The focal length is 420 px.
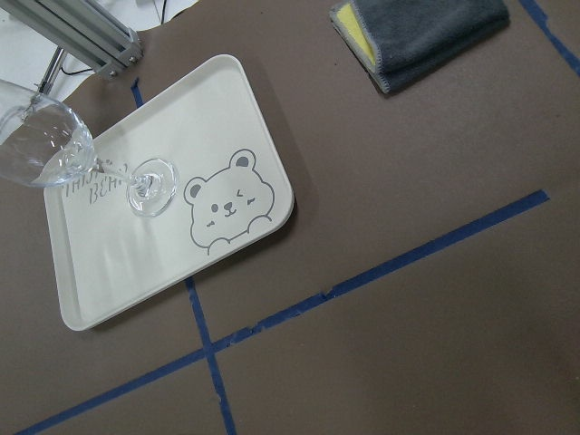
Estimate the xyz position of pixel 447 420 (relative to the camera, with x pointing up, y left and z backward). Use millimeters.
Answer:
(-152, -116, -312)

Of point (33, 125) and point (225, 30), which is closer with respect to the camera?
point (33, 125)

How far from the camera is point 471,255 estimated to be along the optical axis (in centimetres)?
33.1

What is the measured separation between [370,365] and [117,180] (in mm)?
360

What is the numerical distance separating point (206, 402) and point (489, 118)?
359 millimetres

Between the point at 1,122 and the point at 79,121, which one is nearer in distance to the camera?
the point at 1,122

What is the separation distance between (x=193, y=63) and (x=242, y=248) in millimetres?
241

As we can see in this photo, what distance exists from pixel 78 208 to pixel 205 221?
0.640ft

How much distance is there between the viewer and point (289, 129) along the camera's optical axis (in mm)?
427

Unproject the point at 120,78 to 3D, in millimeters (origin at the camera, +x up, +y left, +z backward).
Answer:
(179, 223, -545)

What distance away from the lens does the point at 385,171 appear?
0.38 meters

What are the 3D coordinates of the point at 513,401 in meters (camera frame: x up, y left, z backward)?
(-0.133, -0.159, -0.298)

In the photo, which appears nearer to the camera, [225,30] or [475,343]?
[475,343]

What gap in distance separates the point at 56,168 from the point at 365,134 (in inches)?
10.76

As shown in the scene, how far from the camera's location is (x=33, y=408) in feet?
1.57

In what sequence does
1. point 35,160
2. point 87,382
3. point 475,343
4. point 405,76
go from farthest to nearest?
point 87,382 > point 405,76 > point 35,160 > point 475,343

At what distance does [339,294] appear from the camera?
14.43 inches

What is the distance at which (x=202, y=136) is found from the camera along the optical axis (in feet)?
1.54

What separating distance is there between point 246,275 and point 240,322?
0.147 ft

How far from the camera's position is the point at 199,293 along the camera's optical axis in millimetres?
424

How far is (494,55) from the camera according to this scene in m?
0.36

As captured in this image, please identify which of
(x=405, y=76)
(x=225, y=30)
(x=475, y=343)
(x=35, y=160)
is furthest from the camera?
(x=225, y=30)

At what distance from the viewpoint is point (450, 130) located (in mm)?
360
